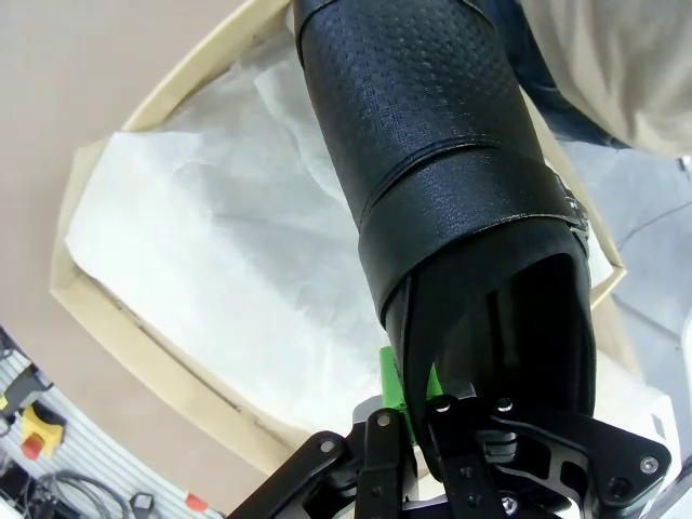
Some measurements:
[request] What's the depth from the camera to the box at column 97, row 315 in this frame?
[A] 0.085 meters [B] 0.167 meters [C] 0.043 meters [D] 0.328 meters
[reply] D
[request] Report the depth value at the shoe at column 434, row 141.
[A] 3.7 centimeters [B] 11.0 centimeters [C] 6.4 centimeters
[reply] B
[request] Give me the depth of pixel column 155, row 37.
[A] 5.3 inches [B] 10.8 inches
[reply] B
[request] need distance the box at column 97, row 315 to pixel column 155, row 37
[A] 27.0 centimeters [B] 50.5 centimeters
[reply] A
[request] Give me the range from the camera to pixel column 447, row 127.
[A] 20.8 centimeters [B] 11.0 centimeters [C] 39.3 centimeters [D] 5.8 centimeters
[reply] B
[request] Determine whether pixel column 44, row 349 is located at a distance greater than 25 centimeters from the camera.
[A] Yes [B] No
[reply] A
